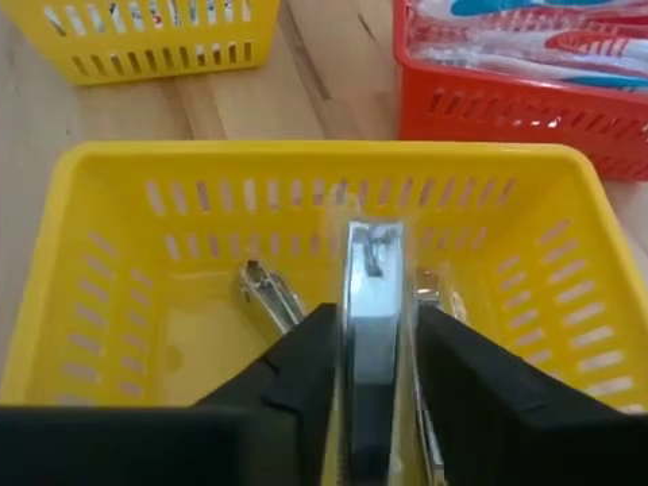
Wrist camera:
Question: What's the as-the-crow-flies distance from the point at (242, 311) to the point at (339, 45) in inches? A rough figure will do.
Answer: Roughly 6 in.

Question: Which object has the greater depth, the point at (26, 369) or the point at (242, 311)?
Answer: The point at (242, 311) lies farther out.

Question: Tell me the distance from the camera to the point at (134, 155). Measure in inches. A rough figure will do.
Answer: Somewhere near 5 in.

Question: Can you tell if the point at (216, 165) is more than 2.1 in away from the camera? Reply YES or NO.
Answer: YES.

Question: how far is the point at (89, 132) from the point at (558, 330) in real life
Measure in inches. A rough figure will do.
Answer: The distance is about 8 in.

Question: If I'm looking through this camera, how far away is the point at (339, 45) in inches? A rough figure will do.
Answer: 9 in or so.

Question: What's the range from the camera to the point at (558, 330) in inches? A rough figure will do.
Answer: Its depth is about 5 in.

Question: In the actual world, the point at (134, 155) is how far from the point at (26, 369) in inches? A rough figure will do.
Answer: They're about 2 in apart.

